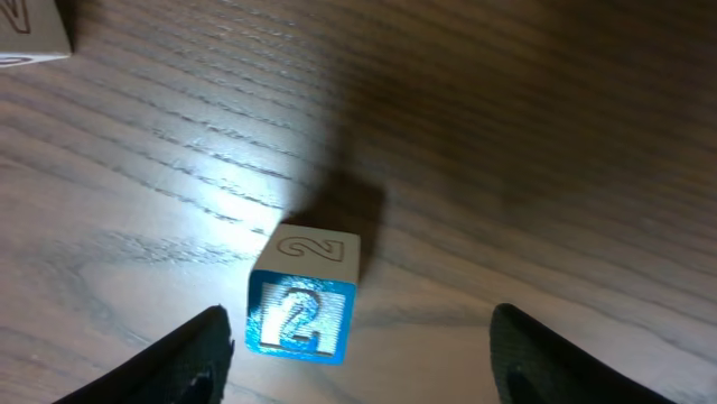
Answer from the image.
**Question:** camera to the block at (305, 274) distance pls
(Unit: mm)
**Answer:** 100 mm.

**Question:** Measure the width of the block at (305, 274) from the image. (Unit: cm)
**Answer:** Best guess: 2.9 cm.

